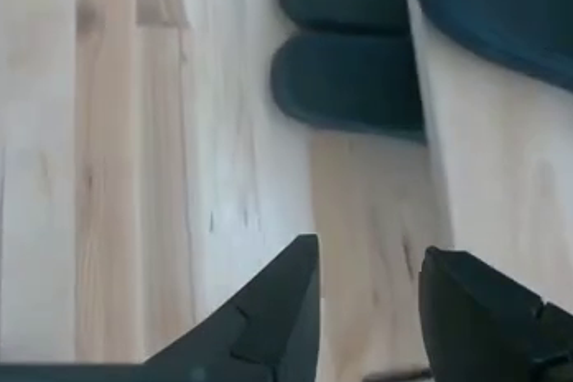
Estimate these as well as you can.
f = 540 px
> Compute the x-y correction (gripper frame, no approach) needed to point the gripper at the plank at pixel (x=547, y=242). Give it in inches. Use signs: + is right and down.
5.0, 4.0
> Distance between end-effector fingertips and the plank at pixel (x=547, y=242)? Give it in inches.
9.7
